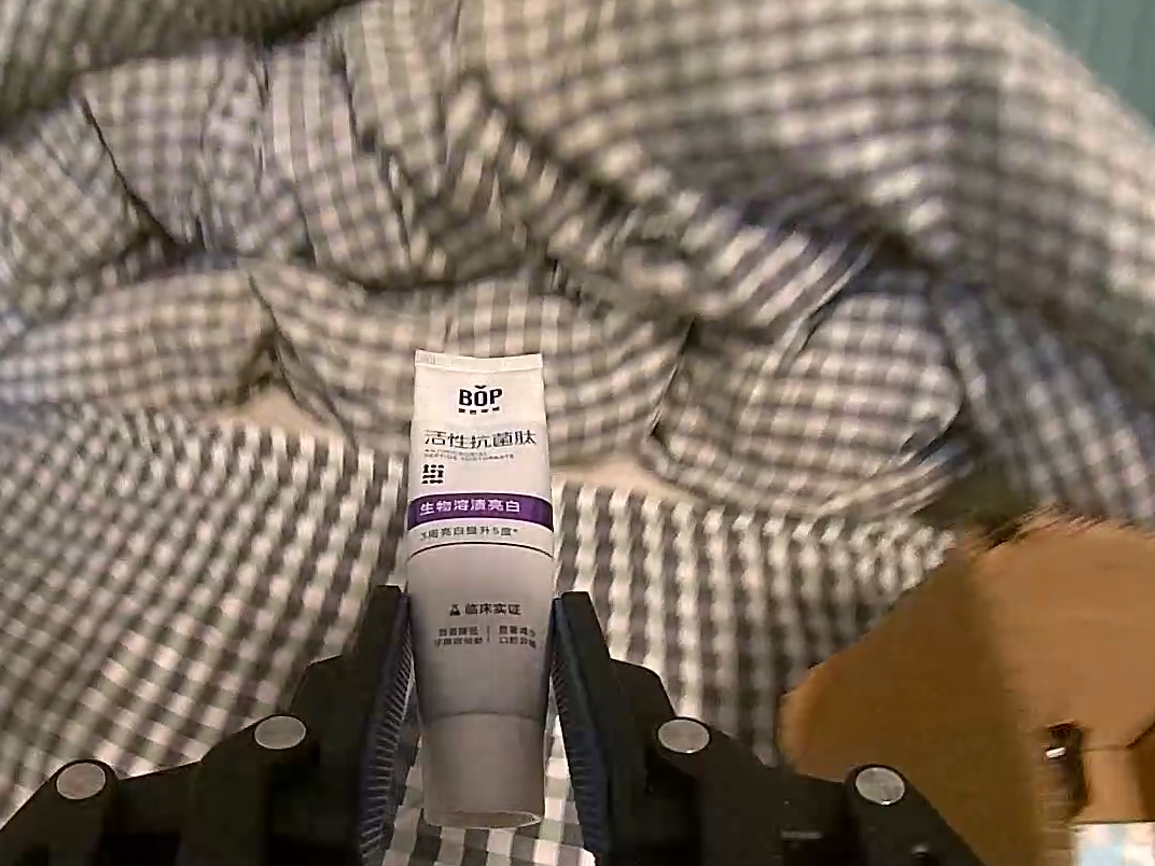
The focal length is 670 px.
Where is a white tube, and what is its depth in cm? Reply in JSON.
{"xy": [477, 528], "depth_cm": 13.5}
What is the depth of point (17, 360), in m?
0.381
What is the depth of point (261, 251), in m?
0.394
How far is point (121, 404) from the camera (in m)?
0.399
